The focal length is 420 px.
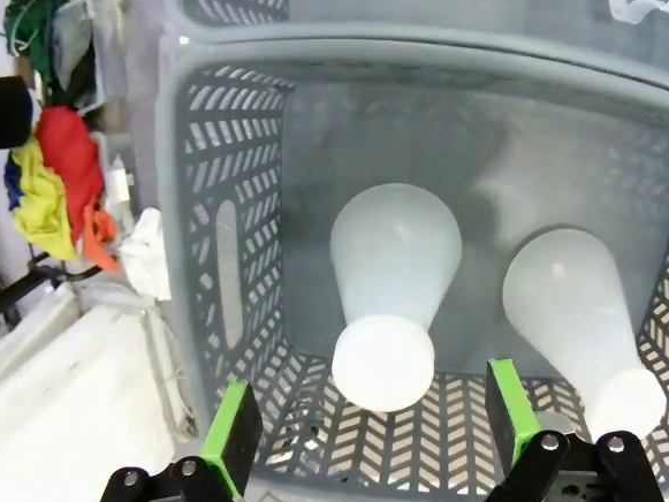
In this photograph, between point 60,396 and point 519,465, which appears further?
point 60,396

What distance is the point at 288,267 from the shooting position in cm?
29.9

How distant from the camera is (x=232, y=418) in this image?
0.378 feet

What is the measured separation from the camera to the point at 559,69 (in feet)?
0.38

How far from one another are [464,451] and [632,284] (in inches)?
6.77

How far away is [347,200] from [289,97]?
0.08 meters

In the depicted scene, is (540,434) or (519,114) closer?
(540,434)

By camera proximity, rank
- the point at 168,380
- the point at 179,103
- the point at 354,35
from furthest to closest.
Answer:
1. the point at 168,380
2. the point at 179,103
3. the point at 354,35

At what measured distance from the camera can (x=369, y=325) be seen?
0.15 m

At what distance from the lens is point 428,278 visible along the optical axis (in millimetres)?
197

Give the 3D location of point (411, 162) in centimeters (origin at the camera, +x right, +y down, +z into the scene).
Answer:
(4.9, -5.6, 25.8)

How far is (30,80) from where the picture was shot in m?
1.07

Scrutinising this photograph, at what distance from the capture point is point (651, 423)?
5.39 inches

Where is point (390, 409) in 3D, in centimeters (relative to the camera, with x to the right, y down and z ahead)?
(2.2, 6.1, 15.4)

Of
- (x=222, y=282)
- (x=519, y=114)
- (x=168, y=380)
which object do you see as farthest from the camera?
(x=168, y=380)

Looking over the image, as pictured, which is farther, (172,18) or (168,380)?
(168,380)

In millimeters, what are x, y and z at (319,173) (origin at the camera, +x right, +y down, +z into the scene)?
(-10, -51, 271)

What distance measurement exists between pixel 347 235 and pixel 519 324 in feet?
0.41

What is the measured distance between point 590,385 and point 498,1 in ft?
0.72

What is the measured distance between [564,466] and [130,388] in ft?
5.28

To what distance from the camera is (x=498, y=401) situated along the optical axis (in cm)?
11.7

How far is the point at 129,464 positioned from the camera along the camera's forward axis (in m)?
1.35

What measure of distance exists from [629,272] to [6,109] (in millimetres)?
1317
